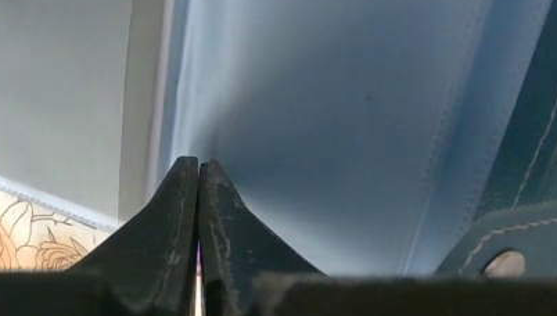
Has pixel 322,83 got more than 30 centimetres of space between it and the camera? No.
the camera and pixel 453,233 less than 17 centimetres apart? Yes.
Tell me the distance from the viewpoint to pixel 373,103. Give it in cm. ~12.5 centimetres.
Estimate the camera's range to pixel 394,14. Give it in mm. ~116 millimetres.
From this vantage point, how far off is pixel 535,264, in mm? ~121 millimetres.
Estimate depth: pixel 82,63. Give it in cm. ~14.6 centimetres.
